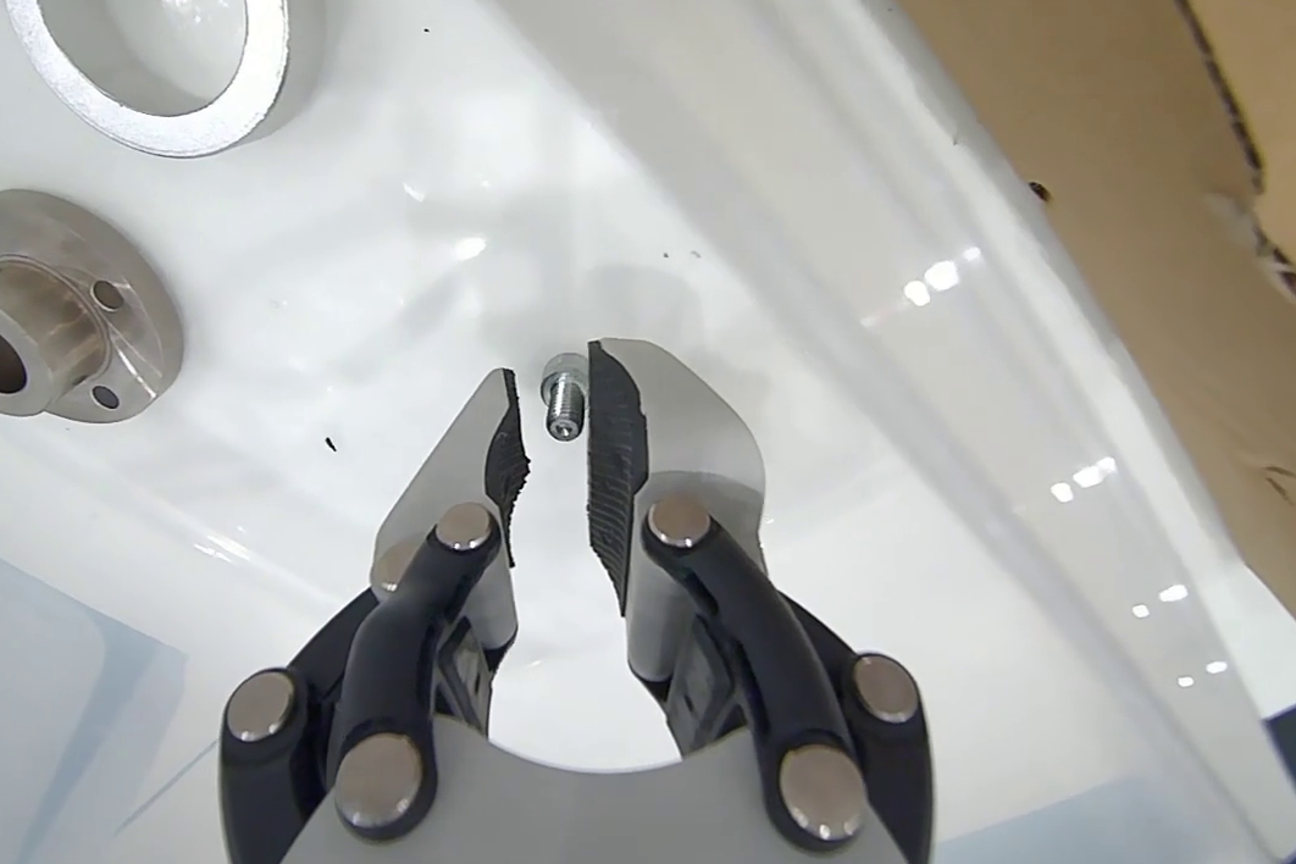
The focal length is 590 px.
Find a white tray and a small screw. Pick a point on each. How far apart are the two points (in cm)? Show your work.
White tray: pixel (956, 394), depth ≈ 13.6 cm
Small screw: pixel (561, 410), depth ≈ 13.0 cm
Offset across the image ≈ 9.4 cm
Depth offset = 13.6 - 13.0 = 0.6 cm
Straight-line distance = √(offset across the image² + depth offset²) = √(9.4² + 0.6²) = 9.4 cm
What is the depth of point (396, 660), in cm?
6.9
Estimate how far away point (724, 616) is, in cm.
7.4
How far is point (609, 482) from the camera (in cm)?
11.2
